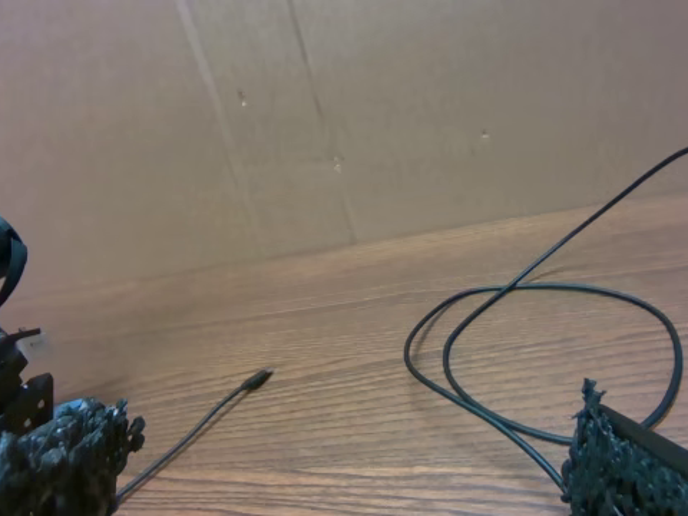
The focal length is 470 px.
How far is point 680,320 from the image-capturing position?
1.164 ft

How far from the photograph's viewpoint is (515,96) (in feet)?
1.76

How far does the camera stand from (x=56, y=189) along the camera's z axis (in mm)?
738

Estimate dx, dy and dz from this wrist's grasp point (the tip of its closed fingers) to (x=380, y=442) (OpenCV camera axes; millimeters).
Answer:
(25, 97, 237)

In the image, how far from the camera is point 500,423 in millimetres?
316

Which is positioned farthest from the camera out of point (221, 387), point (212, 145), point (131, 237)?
point (131, 237)

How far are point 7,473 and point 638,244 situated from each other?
52.9 cm

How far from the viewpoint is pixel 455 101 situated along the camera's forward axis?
1.814ft

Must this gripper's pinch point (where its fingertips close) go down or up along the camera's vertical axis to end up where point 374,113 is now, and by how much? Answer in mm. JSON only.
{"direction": "up", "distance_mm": 215}

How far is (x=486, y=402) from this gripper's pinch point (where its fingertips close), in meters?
0.27

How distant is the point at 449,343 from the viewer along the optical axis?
407mm

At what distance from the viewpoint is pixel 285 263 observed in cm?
66.8

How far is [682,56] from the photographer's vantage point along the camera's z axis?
481 millimetres

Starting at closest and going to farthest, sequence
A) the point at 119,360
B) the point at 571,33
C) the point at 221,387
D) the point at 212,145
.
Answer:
1. the point at 221,387
2. the point at 571,33
3. the point at 119,360
4. the point at 212,145

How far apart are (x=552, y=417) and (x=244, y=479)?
0.724 feet

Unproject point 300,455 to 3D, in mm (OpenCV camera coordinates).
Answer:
(-32, 145, 343)

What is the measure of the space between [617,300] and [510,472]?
0.656ft

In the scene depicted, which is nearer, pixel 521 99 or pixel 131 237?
pixel 521 99

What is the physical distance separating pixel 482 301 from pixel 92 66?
0.59 meters

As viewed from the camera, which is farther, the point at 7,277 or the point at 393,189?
the point at 393,189

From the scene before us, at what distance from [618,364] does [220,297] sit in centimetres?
47.1

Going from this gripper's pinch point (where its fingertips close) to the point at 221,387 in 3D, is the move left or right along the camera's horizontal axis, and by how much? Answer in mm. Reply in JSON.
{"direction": "left", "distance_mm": 117}

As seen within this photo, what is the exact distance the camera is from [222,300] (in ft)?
2.02

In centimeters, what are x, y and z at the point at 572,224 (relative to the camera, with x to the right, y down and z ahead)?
(26.9, -4.0, 53.9)

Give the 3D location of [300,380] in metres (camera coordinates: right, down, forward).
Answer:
(-0.039, 0.111, 0.421)

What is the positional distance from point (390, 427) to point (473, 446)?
0.06m
